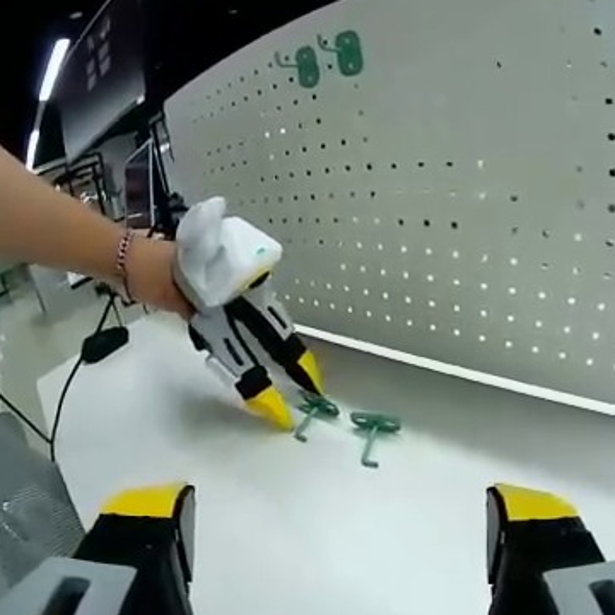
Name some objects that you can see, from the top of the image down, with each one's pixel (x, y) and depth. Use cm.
1. green hook: [347, 46]; 25.3 cm
2. green hook: [313, 405]; 33.7 cm
3. green hook: [369, 424]; 30.1 cm

